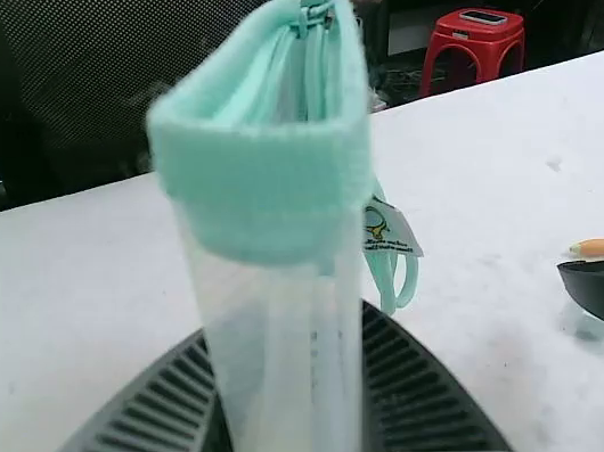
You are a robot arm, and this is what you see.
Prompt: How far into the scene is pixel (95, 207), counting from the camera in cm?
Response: Estimated at 44.8 centimeters.

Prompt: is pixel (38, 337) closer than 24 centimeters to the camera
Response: nope

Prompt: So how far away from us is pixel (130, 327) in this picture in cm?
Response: Maybe 33.3 centimeters.

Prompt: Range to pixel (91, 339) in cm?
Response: 33.0 centimeters from the camera.

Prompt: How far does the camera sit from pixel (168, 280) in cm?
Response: Close to 36.5 centimeters.

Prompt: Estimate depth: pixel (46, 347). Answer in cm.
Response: Depth: 33.0 centimeters.

